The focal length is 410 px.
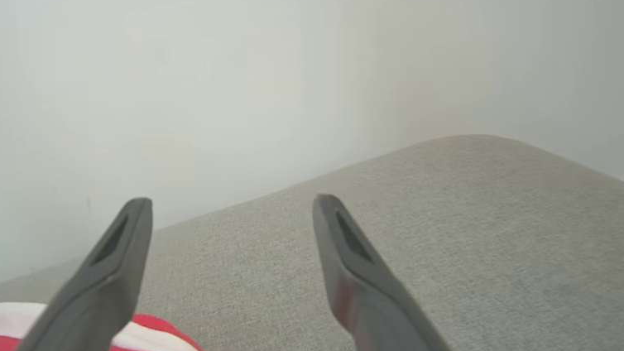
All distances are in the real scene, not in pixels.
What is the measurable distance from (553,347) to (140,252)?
206 mm

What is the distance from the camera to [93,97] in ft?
1.57

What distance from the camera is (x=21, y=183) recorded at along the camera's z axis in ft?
1.59

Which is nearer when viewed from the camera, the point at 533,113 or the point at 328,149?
the point at 328,149

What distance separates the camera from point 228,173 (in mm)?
558

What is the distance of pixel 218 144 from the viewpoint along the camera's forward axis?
0.54 meters

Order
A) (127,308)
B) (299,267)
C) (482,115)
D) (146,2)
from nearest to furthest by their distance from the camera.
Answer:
1. (127,308)
2. (299,267)
3. (146,2)
4. (482,115)

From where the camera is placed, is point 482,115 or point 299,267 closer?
point 299,267

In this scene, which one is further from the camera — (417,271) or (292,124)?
(292,124)

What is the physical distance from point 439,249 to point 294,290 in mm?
102

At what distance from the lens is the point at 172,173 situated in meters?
0.54

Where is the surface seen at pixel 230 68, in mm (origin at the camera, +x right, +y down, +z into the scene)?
(-103, -136, 514)

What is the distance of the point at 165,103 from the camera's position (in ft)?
1.66

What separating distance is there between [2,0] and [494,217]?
0.54 metres

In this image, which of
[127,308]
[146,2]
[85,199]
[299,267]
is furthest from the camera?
[85,199]

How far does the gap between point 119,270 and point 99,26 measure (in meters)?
0.47

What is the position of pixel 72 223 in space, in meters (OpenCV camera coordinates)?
(-0.333, 0.065, 0.521)

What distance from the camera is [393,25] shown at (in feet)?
1.82

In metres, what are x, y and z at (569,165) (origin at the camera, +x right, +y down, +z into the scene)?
(0.220, -0.008, 0.383)

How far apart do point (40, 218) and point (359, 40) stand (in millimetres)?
492

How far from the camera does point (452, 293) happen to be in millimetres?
248

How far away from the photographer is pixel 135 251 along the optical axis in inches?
3.44

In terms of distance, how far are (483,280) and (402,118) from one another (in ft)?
1.23
